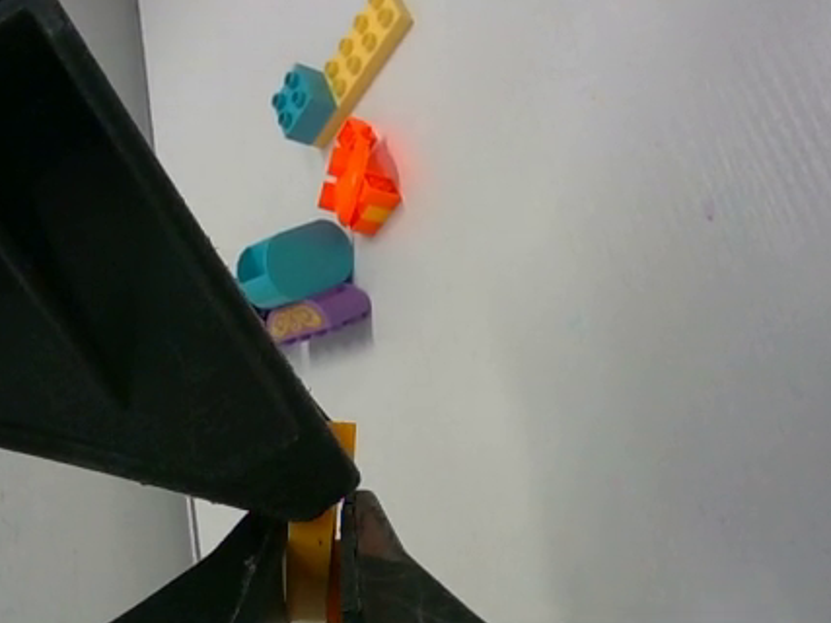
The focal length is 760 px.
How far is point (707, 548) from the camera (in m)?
0.271
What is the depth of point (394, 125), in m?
0.417
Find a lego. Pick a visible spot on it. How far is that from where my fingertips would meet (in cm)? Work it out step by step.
Where the fingertips would meet: at (315, 510), depth ≈ 14.9 cm
Lego: at (304, 104), depth ≈ 44.1 cm
Ahead = object depth − fingertip depth = 44.1 − 14.9 = 29.2 cm
Right of the fingertips ≈ -1.8 cm
Down from the fingertips ≈ -20.4 cm
Distance = √(ahead² + right² + down²) = √(29.2² + (-1.8)² + (-20.4)²) = 35.7 cm
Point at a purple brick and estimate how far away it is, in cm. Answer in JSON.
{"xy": [337, 308], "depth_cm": 41.8}
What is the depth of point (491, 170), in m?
0.359
